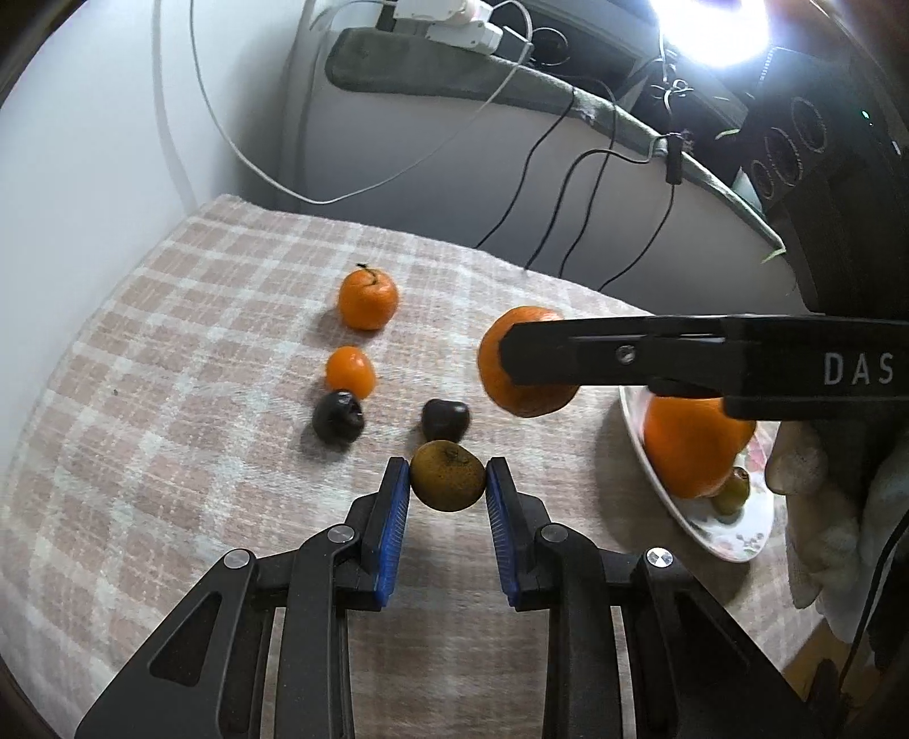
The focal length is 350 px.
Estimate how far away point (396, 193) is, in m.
0.398
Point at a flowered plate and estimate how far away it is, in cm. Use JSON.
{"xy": [714, 530], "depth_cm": 16.2}
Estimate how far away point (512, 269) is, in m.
0.309
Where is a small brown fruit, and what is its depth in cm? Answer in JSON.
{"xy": [446, 476], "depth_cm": 11.0}
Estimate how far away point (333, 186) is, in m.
0.392
